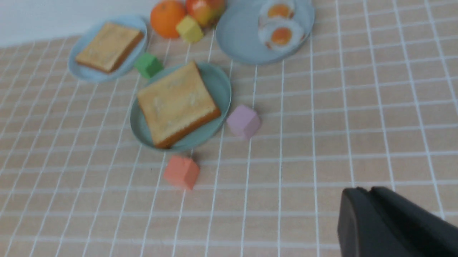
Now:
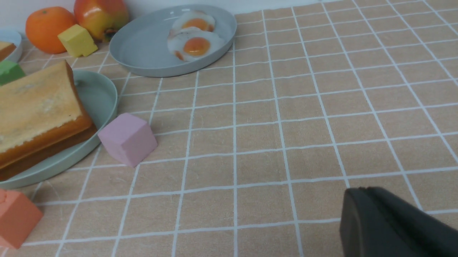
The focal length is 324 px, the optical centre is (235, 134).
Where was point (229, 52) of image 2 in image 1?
[308, 40]
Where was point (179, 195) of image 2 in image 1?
[279, 161]
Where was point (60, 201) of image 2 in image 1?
[208, 161]
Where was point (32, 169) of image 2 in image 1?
[186, 139]
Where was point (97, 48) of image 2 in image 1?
[203, 34]
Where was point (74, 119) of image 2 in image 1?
[211, 111]
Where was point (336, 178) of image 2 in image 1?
[381, 155]
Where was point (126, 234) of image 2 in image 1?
[251, 184]
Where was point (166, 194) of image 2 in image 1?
[271, 160]
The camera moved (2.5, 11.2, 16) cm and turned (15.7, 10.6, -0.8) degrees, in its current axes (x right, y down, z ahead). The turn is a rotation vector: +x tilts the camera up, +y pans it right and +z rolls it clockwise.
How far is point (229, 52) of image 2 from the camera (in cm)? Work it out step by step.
Same point in image 1: (308, 40)
Lens distortion: small
Corrected for the turn = (308, 40) rotated by (-15.7, -10.6, 0.8) degrees = (246, 133)
Disparity in y = 133 − 52 = 81 px
Pixels from centre = 133 − 134 = -1 px
Depth = (focal length × move down − pixels from centre × move ahead) ÷ disparity = (324 × 11.2 − (-1) × 16) ÷ 81 = (3628.8 − (-16)) ÷ 81 = 3644.8 ÷ 81 = 45.0 cm
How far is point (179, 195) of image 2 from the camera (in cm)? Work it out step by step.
Same point in image 1: (279, 161)
Lens distortion: small
Corrected for the turn = (279, 161) rotated by (-15.7, -10.6, 0.8) degrees = (218, 255)
Disparity in y = 255 − 195 = 60 px
Pixels from centre = 255 − 134 = 121 px
Depth = (focal length × move down − pixels from centre × move ahead) ÷ disparity = (324 × 11.2 − 121 × 16) ÷ 60 = (3628.8 − 1936) ÷ 60 = 1692.8 ÷ 60 = 28.2 cm
